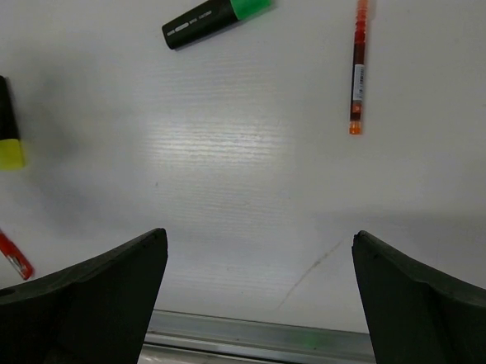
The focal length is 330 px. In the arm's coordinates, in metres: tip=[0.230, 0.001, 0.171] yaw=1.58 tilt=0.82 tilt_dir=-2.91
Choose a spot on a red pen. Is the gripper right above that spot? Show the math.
Red pen: at (13, 255)
Spot straight below the gripper: (304, 203)
Gap right in the image ~ -0.346 m
Gap up in the image ~ -0.071 m
Image right, in the arm's axes = (cos(yaw), sin(yaw)) = (cos(1.58), sin(1.58)) = (-0.009, 1.000)
Image up, in the arm's axes = (-sin(yaw), cos(yaw)) = (-1.000, -0.009)
Move = gap right * image right + gap up * image up = -0.346 * (-0.009, 1.000) + (-0.071) * (-1.000, -0.009) = (0.074, -0.345) m
Goal = tip + move = (0.230, 0.001) + (0.074, -0.345) = (0.304, -0.344) m
Distance to move = sqrt(0.074**2 + (-0.345)**2) = 0.353 m
Lined up (within 0.02 m)? 0.353 >= 0.02, so no
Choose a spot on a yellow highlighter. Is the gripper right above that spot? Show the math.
Yellow highlighter: at (11, 157)
Spot straight below the gripper: (304, 203)
Gap right in the image ~ -0.328 m
Gap up in the image ~ 0.045 m
Image right, in the arm's axes = (cos(yaw), sin(yaw)) = (cos(1.58), sin(1.58)) = (-0.009, 1.000)
Image up, in the arm's axes = (-sin(yaw), cos(yaw)) = (-1.000, -0.009)
Move = gap right * image right + gap up * image up = -0.328 * (-0.009, 1.000) + 0.045 * (-1.000, -0.009) = (-0.042, -0.328) m
Goal = tip + move = (0.230, 0.001) + (-0.042, -0.328) = (0.188, -0.327) m
Distance to move = sqrt((-0.042)**2 + (-0.328)**2) = 0.331 m
Lined up (within 0.02 m)? 0.331 >= 0.02, so no
